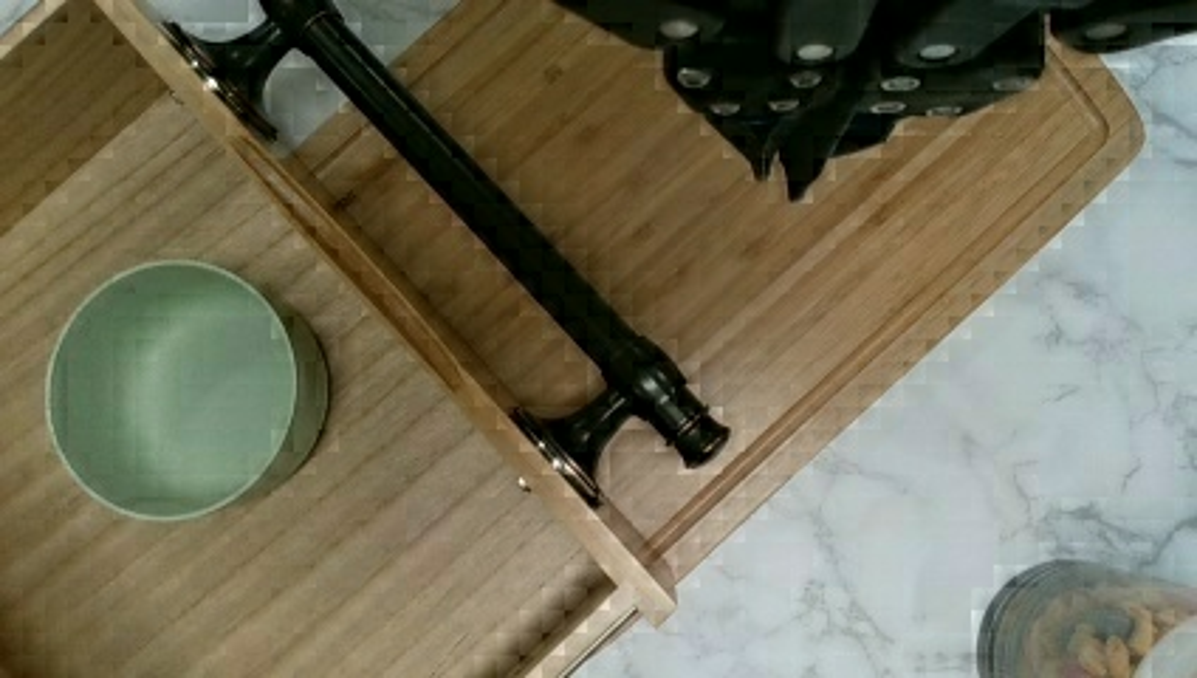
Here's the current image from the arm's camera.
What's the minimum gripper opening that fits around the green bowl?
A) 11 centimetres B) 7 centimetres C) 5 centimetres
A

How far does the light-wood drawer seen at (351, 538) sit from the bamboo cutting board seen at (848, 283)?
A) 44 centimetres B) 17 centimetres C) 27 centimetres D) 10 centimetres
C

